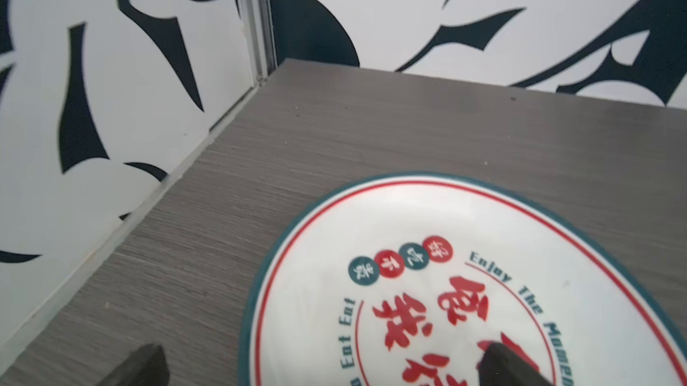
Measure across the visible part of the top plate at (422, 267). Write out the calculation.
Real size ≈ 19.7 cm
Edge pixels: (242, 328), (674, 328)
Apparent size = 674 − 242 = 432 px
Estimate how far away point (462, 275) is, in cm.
18.6
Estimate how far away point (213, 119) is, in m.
0.432
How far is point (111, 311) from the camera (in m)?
0.212
